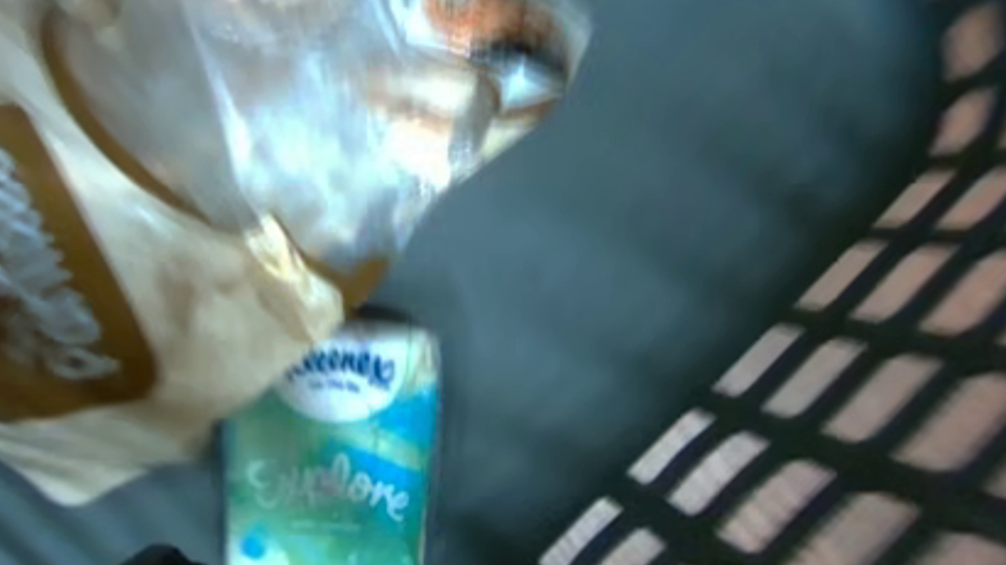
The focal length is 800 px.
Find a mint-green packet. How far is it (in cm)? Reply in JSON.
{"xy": [329, 446], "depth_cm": 21.1}
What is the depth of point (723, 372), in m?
0.243
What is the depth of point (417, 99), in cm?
20.4
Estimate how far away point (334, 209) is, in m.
0.201
